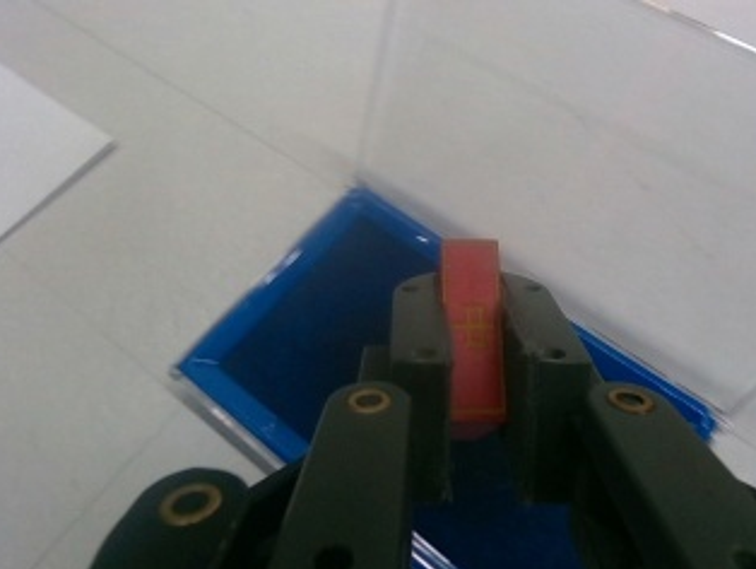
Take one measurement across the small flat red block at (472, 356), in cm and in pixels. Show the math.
True size ~ 3.8 cm
Edge pixels: (470, 239), (474, 432)
Size in the image = sqrt((474 - 470)**2 + (432 - 239)**2) = 193 px
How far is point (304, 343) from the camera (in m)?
0.154
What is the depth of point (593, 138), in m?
0.209
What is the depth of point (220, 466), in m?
0.155
